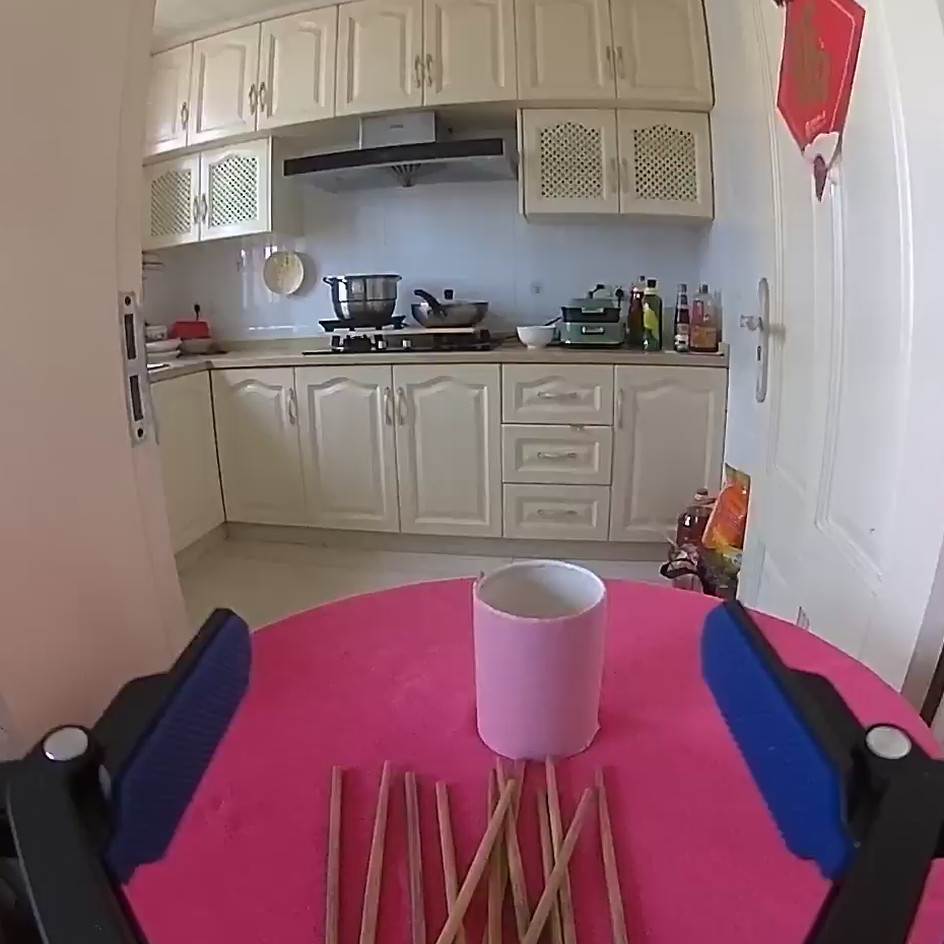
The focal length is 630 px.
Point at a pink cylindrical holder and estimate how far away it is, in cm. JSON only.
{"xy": [540, 660], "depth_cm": 34.3}
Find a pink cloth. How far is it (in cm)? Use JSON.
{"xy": [367, 680], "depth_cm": 45.3}
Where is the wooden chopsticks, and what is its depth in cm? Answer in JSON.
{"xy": [457, 920], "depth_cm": 22.9}
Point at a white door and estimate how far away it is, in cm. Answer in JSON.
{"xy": [824, 376], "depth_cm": 84.1}
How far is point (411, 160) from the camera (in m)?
2.275
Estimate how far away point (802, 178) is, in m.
0.879
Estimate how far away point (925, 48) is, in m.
0.404
